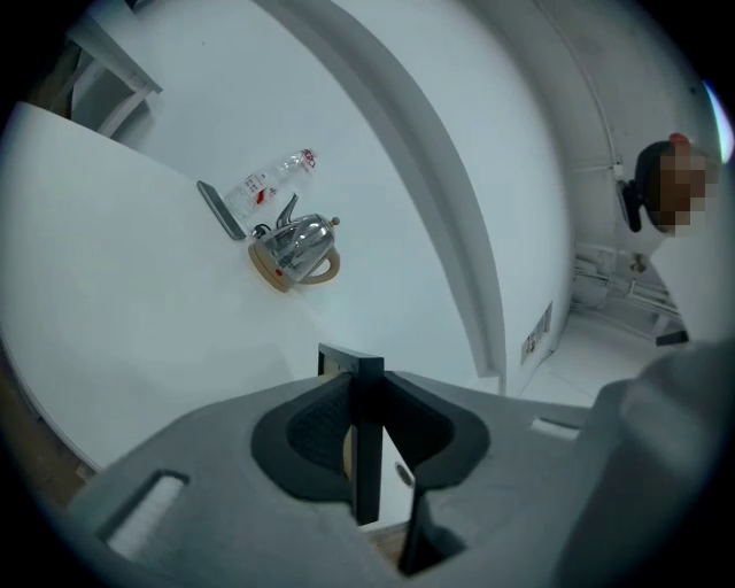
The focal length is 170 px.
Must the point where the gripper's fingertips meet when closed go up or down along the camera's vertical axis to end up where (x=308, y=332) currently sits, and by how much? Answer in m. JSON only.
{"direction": "down", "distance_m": 0.050}

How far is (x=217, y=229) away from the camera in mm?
273

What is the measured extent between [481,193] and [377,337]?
728 mm

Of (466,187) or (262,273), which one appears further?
(466,187)

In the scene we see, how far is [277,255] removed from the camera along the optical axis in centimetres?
37.8

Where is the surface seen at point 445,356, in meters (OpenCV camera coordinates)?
(0.451, 0.385, 0.940)

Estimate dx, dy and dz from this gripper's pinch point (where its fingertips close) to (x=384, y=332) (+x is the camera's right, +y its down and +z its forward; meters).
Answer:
(0.060, 0.128, 0.642)

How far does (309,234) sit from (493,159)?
0.798 meters

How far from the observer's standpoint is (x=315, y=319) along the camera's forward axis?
53.8cm

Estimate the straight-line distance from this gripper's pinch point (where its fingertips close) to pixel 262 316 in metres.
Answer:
0.247

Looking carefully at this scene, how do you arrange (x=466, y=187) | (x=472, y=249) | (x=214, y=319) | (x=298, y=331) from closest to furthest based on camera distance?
(x=214, y=319) < (x=298, y=331) < (x=466, y=187) < (x=472, y=249)

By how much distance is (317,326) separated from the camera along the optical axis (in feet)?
1.697

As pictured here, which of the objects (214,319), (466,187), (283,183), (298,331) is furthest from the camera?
(466,187)

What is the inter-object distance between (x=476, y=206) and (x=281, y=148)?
0.719m

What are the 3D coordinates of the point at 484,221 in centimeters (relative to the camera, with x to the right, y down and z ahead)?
(44.8, -27.5, 57.4)

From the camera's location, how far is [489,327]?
951mm

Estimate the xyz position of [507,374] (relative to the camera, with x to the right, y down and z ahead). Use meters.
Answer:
(1.082, 0.655, 1.066)

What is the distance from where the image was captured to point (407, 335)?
0.799 metres

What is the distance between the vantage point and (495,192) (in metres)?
0.566

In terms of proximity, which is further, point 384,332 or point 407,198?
point 384,332

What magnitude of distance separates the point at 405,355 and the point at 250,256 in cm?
77.8

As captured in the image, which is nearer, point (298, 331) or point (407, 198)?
point (298, 331)

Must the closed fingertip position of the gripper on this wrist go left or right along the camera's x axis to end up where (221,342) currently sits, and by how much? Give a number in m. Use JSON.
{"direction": "left", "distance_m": 0.168}

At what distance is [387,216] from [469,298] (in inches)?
24.78

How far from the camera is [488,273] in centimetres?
71.8

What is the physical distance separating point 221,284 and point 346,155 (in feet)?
1.877

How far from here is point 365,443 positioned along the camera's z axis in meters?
0.094
